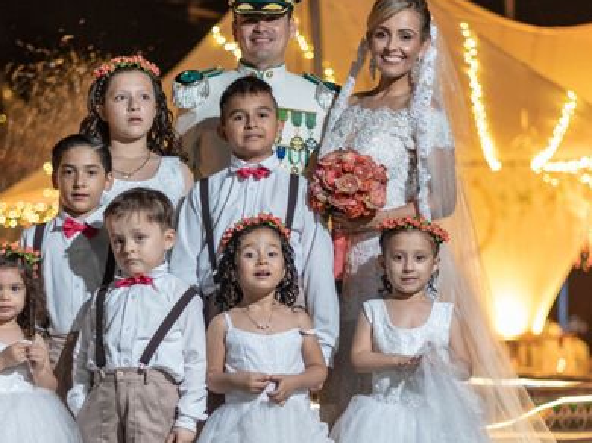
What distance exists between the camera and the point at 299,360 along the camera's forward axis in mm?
5490

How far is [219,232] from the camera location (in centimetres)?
579

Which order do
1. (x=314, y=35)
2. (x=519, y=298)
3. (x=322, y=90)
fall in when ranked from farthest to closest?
(x=519, y=298)
(x=314, y=35)
(x=322, y=90)

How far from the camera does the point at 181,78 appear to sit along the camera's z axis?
20.6 feet

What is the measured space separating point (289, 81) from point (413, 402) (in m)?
1.53

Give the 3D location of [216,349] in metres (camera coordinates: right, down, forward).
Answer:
(-0.30, 0.48, 5.48)

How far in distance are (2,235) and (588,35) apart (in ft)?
27.0

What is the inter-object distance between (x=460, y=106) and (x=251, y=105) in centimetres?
103

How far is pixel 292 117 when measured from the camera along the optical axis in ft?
20.5

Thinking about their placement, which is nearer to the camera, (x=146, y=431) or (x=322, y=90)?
(x=146, y=431)

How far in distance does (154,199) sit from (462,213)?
1.49m

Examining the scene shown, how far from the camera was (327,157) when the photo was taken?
18.7 ft

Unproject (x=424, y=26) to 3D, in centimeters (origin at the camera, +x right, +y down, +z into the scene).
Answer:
(52, -79, 594)

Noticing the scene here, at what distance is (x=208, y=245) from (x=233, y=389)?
686mm

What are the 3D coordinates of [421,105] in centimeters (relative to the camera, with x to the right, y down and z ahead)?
(50, -46, 590)

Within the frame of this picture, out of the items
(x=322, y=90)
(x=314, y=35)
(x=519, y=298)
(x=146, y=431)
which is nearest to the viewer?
(x=146, y=431)

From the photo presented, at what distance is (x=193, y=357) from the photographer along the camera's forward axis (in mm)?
5395

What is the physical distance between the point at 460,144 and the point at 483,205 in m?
11.6

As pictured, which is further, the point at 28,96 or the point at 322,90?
the point at 28,96

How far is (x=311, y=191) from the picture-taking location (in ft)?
18.9

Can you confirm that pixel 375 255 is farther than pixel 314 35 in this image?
No

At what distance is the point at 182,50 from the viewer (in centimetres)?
3287

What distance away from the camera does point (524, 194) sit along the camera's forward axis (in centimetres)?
1766
